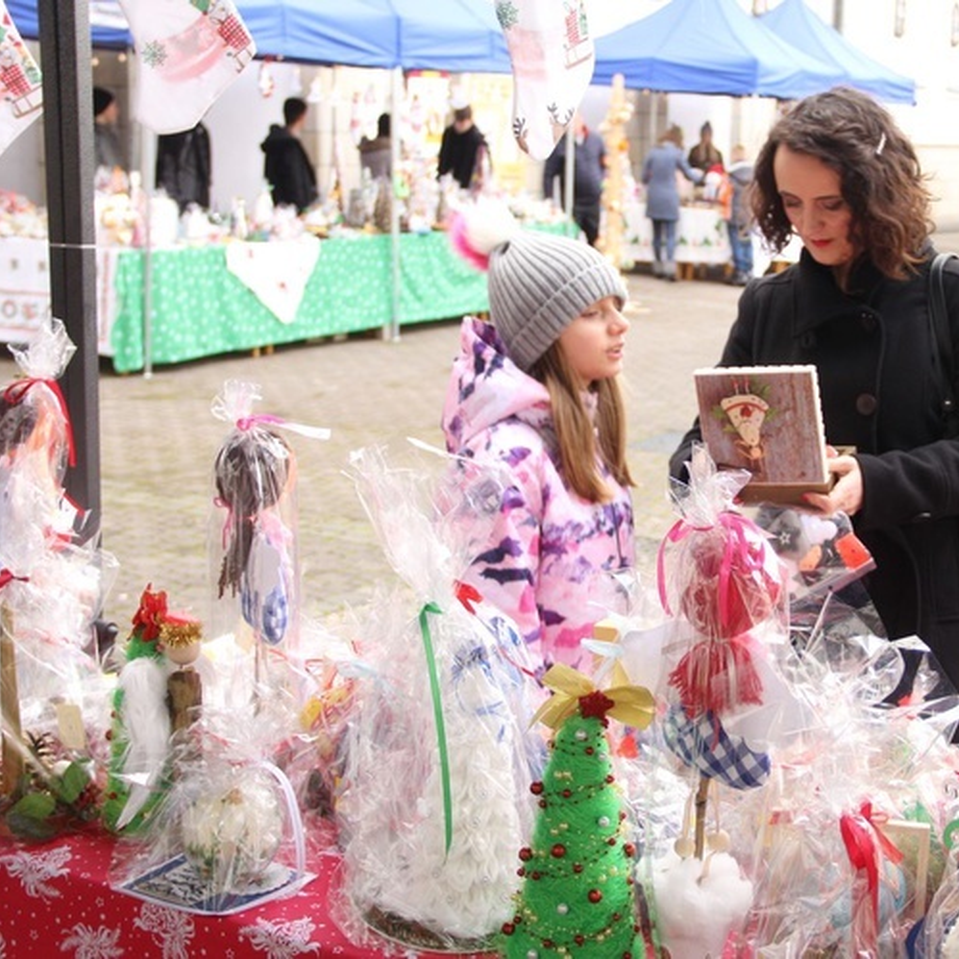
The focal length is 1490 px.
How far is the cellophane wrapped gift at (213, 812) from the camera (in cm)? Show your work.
Edges: (213, 710), (213, 915)
Physical size: about 29.2 cm
Size in pixels = 915 - 710 = 205 px
Depth = focal length * physical size / size in pixels = 1490 * 29.2 / 205 = 212.2 cm
